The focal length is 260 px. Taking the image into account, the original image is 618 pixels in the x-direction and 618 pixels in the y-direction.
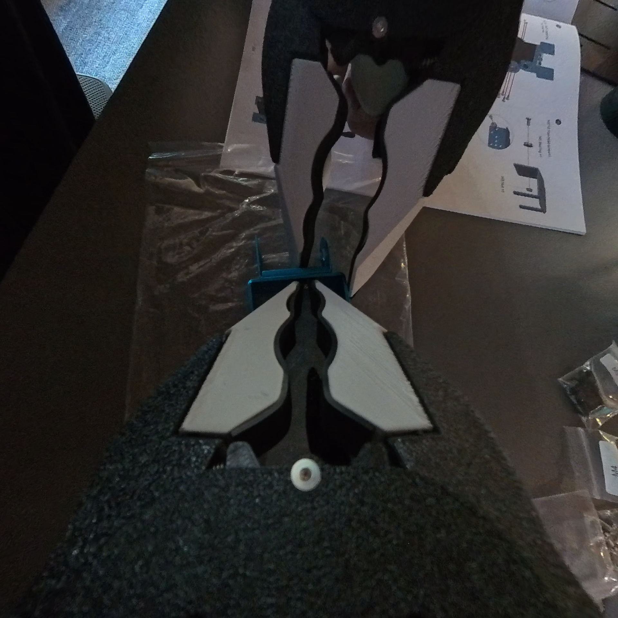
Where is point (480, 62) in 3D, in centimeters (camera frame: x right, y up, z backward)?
(6.3, 9.0, -9.5)

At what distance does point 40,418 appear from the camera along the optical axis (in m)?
0.141

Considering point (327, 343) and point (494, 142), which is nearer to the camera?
point (327, 343)

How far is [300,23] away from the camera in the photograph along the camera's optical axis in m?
0.104

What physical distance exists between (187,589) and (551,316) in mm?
252

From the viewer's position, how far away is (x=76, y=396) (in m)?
0.146

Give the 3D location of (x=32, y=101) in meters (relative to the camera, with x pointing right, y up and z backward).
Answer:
(-0.179, 0.134, -0.168)

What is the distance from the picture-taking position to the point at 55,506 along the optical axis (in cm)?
13.5

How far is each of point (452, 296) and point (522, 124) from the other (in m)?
0.172

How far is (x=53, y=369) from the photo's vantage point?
0.147 metres

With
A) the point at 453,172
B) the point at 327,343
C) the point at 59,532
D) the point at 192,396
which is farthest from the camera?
the point at 453,172

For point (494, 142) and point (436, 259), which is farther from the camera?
point (494, 142)

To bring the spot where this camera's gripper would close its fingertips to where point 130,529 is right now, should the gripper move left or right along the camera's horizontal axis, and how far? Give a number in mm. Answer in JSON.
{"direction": "left", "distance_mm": 30}

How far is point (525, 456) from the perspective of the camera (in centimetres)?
16.9

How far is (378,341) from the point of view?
91 millimetres

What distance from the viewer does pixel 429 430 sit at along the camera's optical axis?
64 mm

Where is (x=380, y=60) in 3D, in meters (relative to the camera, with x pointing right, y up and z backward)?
(0.031, 0.108, -0.113)

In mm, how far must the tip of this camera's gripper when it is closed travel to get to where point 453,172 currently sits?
156

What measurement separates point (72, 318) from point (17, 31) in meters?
0.180

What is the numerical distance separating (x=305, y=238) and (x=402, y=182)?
5.4 cm

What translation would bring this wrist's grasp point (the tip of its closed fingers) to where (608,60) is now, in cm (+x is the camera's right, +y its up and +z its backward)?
(28.4, 22.0, -9.3)

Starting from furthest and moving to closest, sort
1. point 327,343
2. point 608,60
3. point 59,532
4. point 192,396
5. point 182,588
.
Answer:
1. point 608,60
2. point 59,532
3. point 327,343
4. point 192,396
5. point 182,588

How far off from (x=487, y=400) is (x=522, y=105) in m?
0.250

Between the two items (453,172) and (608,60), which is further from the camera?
(608,60)

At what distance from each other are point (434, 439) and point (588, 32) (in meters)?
0.424

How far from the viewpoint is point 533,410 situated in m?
0.176

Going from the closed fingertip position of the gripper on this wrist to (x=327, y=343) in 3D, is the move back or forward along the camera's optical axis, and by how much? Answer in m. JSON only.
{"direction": "back", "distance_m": 0.048}
